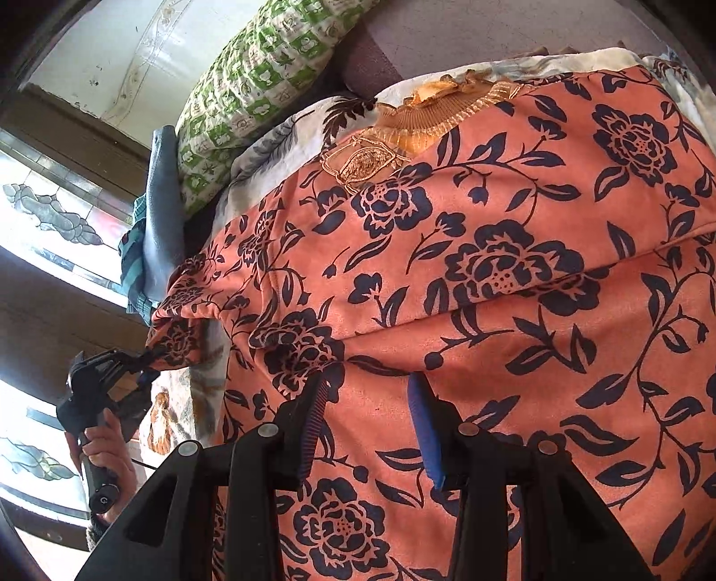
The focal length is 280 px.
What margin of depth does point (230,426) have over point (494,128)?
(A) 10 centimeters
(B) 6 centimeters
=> (B) 6 centimeters
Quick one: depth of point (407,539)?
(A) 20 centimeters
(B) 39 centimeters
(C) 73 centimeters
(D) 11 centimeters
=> (D) 11 centimeters
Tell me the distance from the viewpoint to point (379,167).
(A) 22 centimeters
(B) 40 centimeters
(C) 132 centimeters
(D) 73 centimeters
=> (A) 22 centimeters
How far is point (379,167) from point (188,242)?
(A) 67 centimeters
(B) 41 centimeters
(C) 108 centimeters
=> (B) 41 centimeters
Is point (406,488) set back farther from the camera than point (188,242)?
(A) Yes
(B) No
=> (B) No
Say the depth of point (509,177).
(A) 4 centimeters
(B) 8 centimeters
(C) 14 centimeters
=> (C) 14 centimeters
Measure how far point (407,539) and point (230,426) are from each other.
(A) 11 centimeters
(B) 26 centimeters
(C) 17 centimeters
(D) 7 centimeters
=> (C) 17 centimeters
